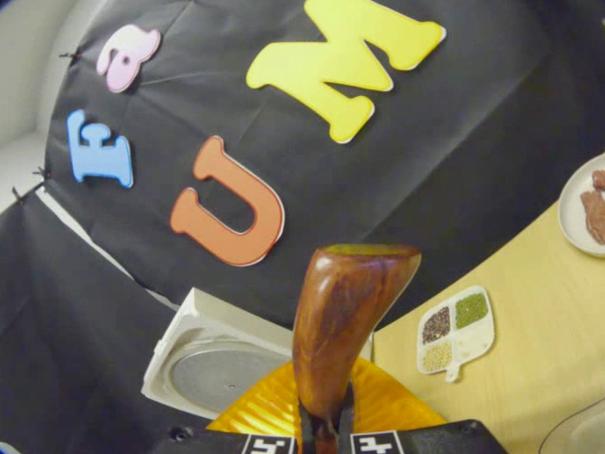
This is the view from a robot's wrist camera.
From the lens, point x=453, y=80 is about 41.0 centimeters away.
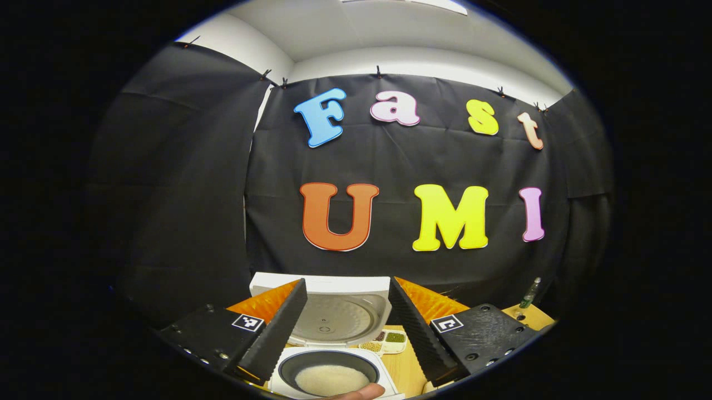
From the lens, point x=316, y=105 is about 74.8 centimeters away.
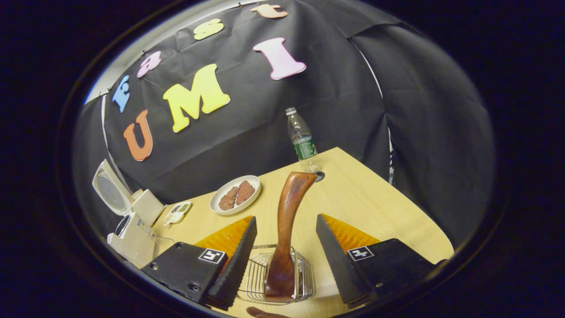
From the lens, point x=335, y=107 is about 58.3 centimeters away.
